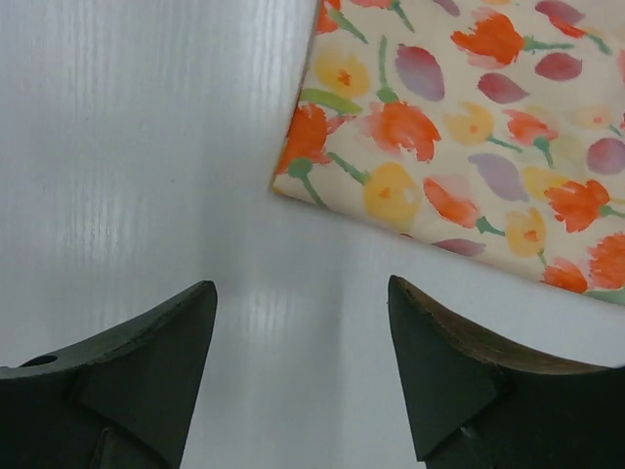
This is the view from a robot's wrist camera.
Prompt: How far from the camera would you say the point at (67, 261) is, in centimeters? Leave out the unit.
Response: 16.9

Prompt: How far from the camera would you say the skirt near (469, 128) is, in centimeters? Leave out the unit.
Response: 18.9

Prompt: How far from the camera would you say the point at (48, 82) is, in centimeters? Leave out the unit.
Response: 15.4

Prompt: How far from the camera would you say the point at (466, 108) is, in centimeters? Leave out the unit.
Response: 18.7

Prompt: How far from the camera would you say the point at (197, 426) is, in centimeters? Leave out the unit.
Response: 19.8

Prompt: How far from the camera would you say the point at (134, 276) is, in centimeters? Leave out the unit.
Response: 17.6

